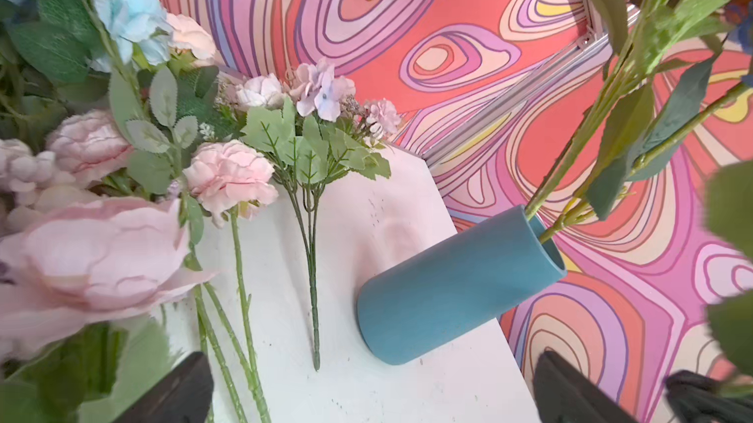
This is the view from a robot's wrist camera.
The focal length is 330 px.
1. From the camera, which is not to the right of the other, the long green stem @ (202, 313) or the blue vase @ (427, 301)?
the long green stem
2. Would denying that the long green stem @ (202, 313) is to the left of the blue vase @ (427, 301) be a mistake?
yes
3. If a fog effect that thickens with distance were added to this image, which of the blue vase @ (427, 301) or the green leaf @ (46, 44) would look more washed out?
the blue vase
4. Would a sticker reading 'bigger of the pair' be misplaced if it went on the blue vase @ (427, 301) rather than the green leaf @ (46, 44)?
no
